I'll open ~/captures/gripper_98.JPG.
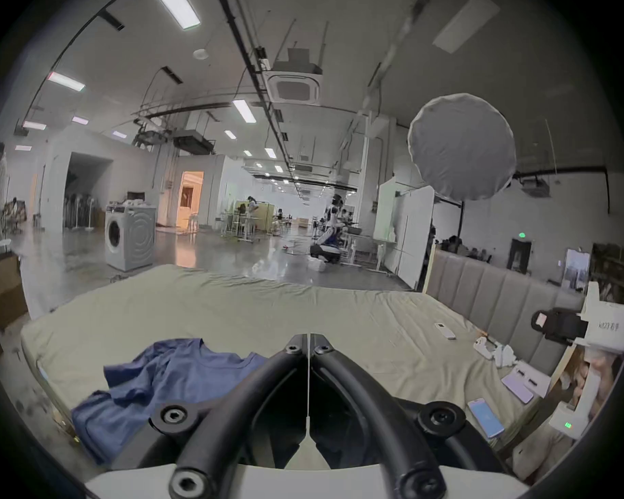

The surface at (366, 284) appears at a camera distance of 3.09 metres.
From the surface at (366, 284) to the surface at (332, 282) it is 0.61 metres.
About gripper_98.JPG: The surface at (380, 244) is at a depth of 4.57 metres.
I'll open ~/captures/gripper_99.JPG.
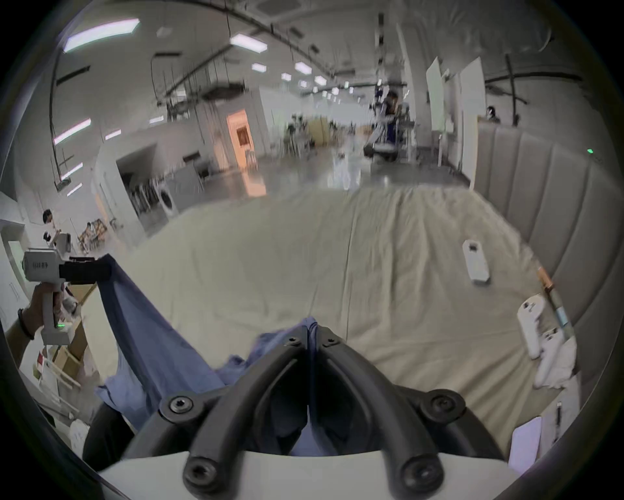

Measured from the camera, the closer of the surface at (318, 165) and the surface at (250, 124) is the surface at (318, 165).
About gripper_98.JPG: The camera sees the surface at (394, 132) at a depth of 5.70 metres.
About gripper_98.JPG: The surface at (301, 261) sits 4.16 metres from the camera.
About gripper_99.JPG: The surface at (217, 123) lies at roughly 5.83 metres from the camera.
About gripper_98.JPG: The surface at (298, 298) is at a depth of 1.00 metres.
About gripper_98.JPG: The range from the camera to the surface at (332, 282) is 2.96 metres.
